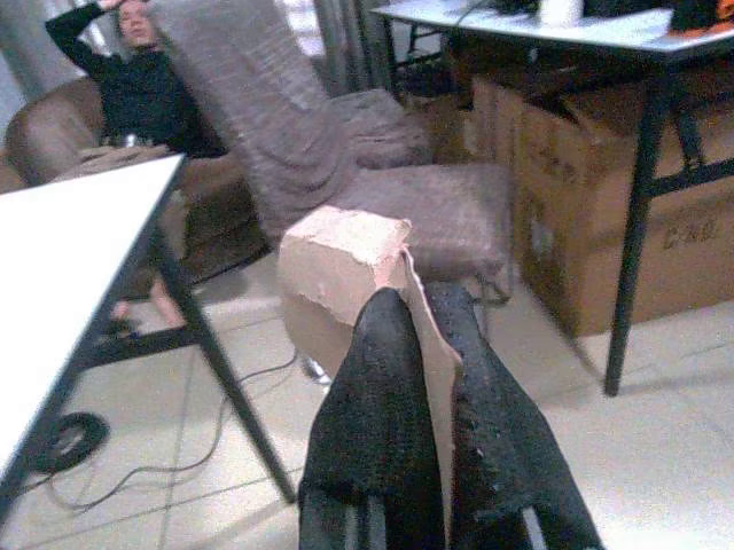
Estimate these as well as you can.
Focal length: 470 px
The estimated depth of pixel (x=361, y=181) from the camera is 1143 mm.
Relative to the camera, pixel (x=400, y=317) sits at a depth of 82 mm.
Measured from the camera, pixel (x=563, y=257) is 1098 mm away.
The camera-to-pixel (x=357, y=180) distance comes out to 1153 mm.
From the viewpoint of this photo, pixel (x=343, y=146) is 1162 mm away.
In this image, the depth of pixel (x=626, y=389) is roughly 1020 mm.
